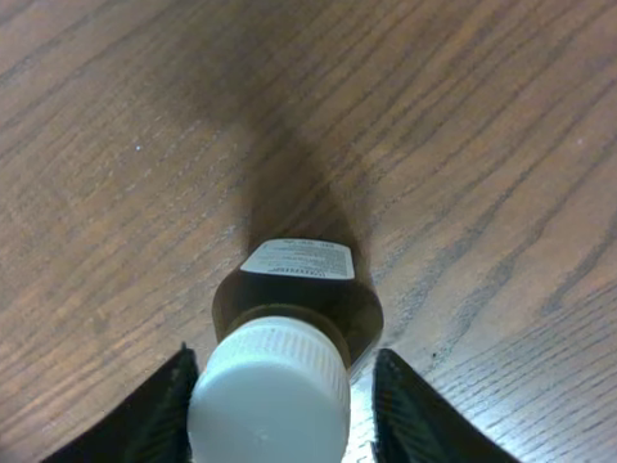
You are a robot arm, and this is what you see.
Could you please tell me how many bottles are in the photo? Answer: There is one bottle in the photo.
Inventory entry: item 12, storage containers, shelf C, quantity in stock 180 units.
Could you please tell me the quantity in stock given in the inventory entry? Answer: The quantity in stock is 180 units.
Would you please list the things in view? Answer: A capped bottle, a wooden surface and two black gripper fingers.
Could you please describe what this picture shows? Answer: A dark bottle with a white cap and a pale label stands on a brown wood-grain surface, between two black gripper fingers.
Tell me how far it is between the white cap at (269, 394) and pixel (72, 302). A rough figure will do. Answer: 166 mm
